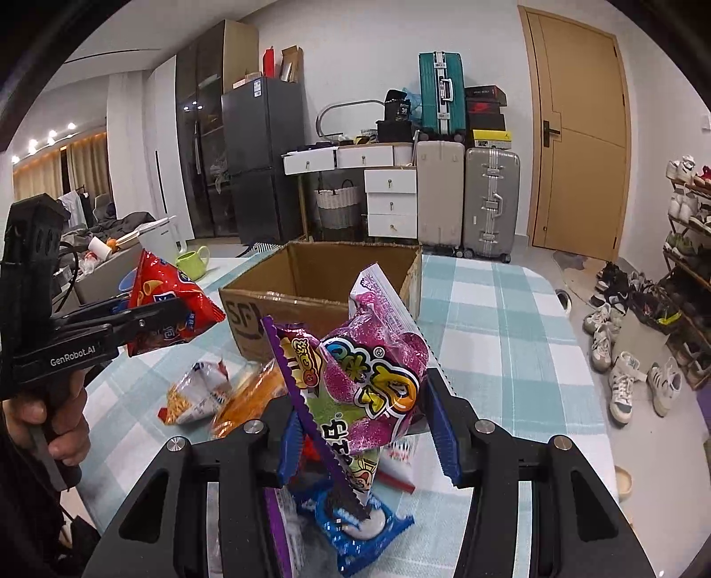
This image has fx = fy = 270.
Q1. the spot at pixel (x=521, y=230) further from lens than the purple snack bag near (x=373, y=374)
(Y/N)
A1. Y

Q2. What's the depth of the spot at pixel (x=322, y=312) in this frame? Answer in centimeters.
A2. 22.6 centimeters

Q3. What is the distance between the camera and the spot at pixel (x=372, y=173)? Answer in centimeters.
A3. 166.1 centimeters

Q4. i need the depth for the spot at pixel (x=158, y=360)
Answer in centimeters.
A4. 32.1 centimeters

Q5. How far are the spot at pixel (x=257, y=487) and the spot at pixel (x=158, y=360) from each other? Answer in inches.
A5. 15.7 inches

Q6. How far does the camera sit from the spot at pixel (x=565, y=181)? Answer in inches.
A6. 62.9 inches

